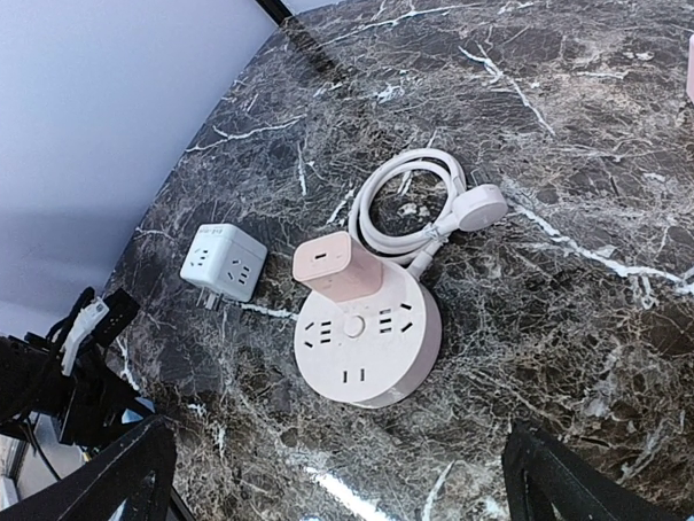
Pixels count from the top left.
### By how much should the gripper move forward to bring its tips level with the plug located at column 224, row 263 in inches?
9.3 inches

### Looking at this frame, should the TCP go left to align with the plug located at column 224, row 263? Yes or no?
Yes

